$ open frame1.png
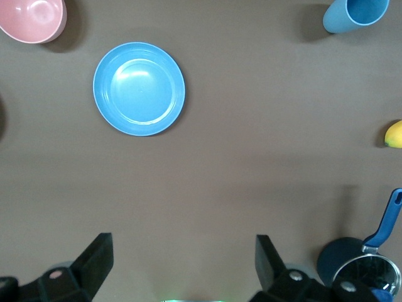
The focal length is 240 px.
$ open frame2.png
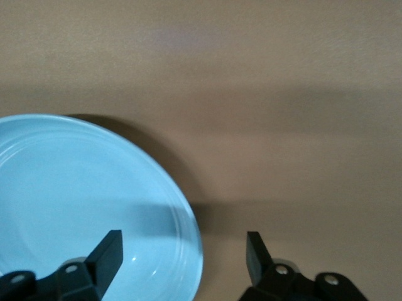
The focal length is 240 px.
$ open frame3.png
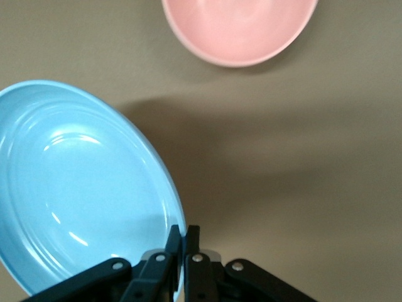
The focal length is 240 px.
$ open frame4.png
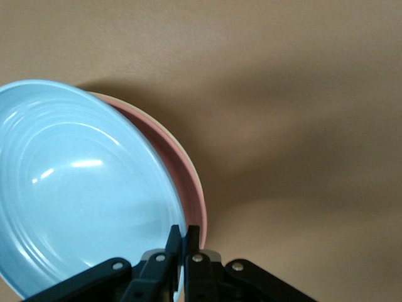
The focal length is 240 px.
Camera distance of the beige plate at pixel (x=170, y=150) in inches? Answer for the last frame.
The camera is 8.1 in from the beige plate at pixel (x=170, y=150).
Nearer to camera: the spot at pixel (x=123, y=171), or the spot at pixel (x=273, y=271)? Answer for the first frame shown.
The spot at pixel (x=273, y=271), it seems.
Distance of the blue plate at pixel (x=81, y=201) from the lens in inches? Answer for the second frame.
It's 7.2 in away.
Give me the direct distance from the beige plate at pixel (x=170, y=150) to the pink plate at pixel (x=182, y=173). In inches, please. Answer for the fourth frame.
About 0.9 in, straight-line.
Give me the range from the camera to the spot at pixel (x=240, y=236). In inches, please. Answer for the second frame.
It's 7.5 in away.
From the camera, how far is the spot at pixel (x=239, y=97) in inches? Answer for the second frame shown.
Approximately 6.4 in.
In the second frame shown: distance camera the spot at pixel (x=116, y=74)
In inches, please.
Close to 6.3 in.
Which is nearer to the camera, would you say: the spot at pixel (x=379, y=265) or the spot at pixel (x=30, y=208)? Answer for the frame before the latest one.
It looks like the spot at pixel (x=30, y=208) is nearer.
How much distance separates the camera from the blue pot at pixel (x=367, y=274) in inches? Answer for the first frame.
It's about 23.2 in away.
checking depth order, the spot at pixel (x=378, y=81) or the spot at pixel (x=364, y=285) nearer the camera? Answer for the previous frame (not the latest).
The spot at pixel (x=378, y=81) sits closer.
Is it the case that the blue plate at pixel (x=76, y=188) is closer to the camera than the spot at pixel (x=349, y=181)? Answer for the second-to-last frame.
Yes.
